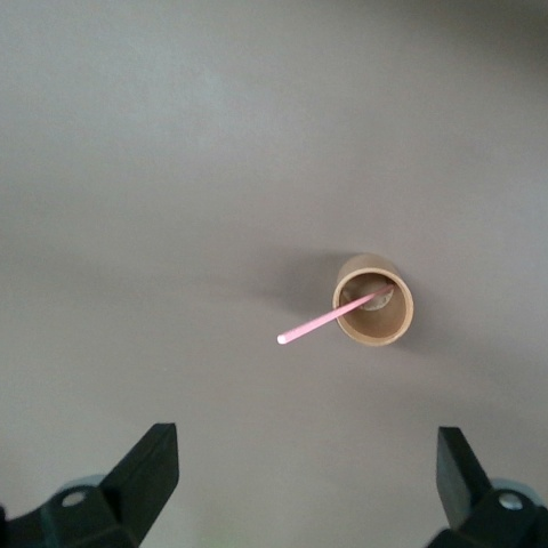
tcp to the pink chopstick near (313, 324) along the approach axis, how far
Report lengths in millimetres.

Approx. 257 mm

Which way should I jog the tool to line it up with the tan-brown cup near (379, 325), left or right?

Right

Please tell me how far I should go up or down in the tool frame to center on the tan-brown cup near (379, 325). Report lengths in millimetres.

Down 37 mm

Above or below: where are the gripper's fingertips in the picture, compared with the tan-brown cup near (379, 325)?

Below

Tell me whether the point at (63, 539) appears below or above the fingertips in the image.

Below

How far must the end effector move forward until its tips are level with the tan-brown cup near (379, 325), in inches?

Approx. 13.3 in

